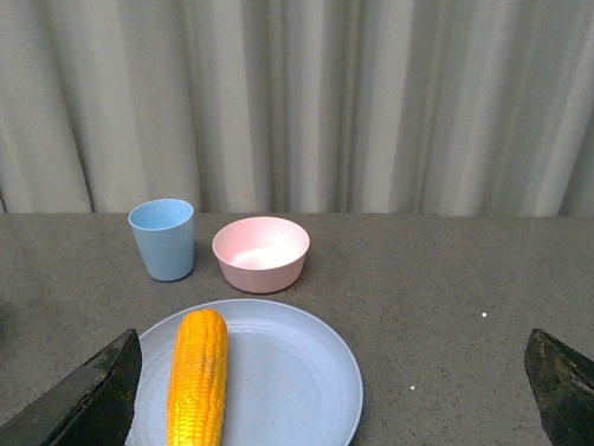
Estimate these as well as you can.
**Between the spot at x=214, y=202 and the spot at x=14, y=357, which is further from where the shot was taken? Reply in plain English.**
Probably the spot at x=214, y=202.

**Next, the distance between the spot at x=214, y=202 and the spot at x=98, y=420. Report lengths in cm. Roughly is fine. Reply in plain English.**
That's roughly 70 cm.

**Is it the case that the spot at x=337, y=295 is closer to the camera than the spot at x=98, y=420?**
no

**farther from camera: the spot at x=4, y=73 than the spot at x=236, y=321?**
yes

**Judge whether the spot at x=408, y=340 lies more than 40 cm away from the camera.**
yes

**How far is the spot at x=408, y=340 away from the spot at x=14, y=357? Report lengths in cm. Roughly is fine. Reply in plain English.**
approx 41 cm

